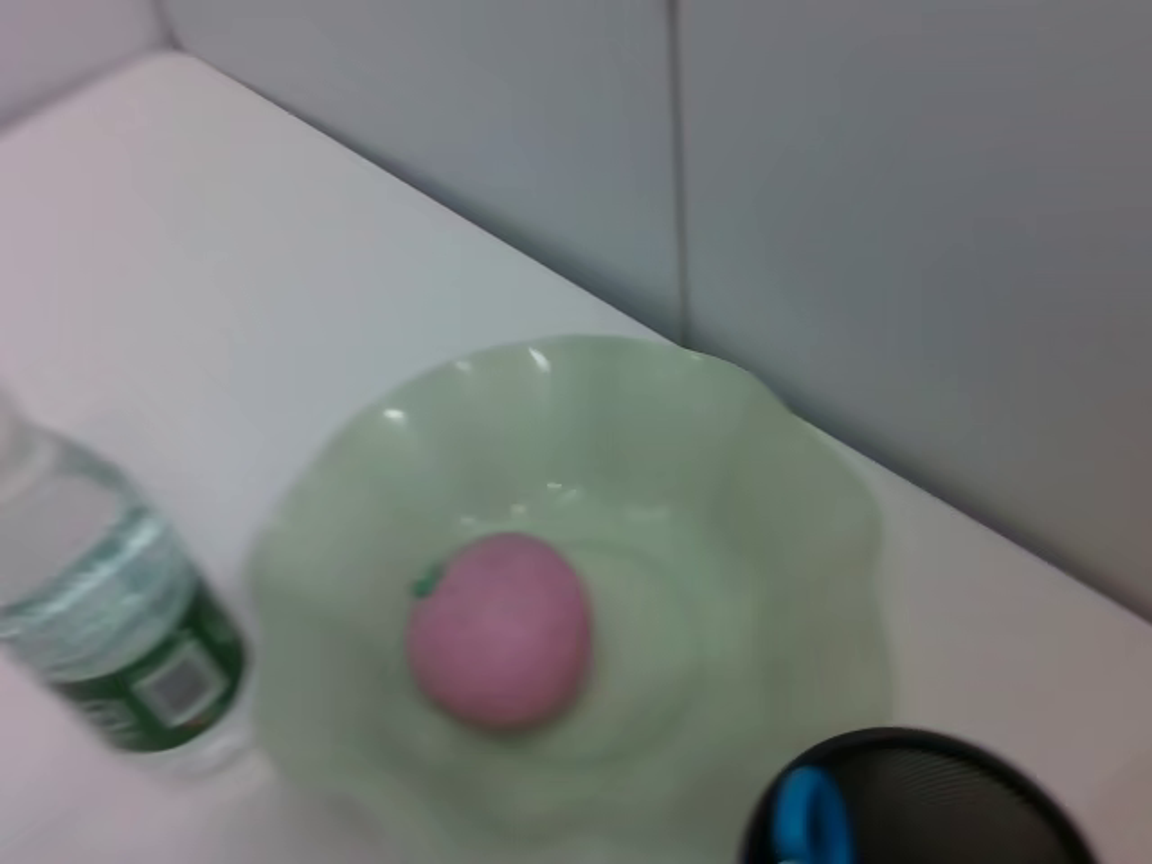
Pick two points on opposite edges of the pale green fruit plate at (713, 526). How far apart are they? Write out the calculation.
Actual size ≈ 20.5 cm
Edge pixels: (258, 600), (875, 600)
Size in pixels = 875 - 258 = 617 px
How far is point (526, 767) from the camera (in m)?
0.377
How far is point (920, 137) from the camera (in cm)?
34.3
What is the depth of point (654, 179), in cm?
44.9
